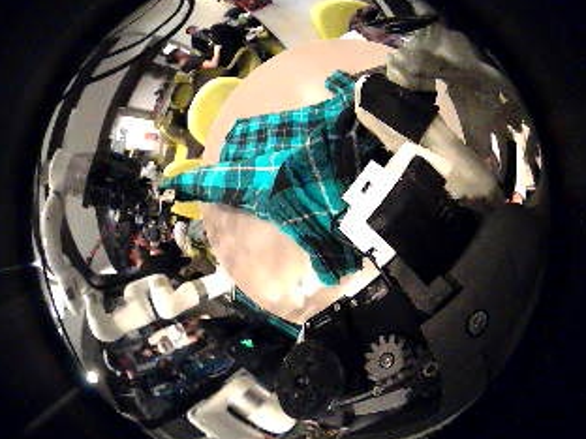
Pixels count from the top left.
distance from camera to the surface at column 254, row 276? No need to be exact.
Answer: 0.41 m
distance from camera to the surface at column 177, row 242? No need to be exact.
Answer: 1.30 m
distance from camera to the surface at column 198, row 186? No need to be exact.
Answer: 0.29 m
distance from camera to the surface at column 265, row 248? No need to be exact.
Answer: 0.38 m
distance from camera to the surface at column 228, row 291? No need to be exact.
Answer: 0.55 m
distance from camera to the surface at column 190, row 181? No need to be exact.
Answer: 0.29 m
